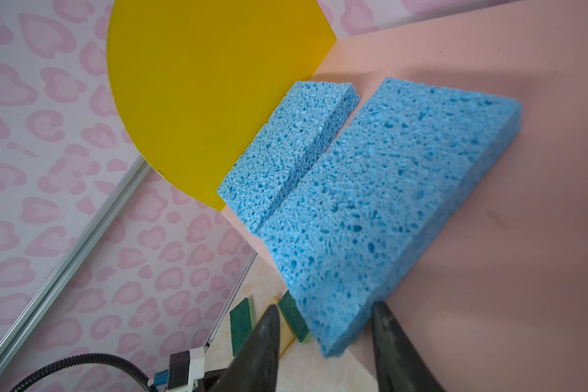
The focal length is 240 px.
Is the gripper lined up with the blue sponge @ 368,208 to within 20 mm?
nope
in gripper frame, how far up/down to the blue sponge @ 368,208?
up 28 mm
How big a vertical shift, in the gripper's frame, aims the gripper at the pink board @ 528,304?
up 20 mm
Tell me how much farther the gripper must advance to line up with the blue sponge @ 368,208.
31 mm
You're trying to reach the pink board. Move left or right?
right
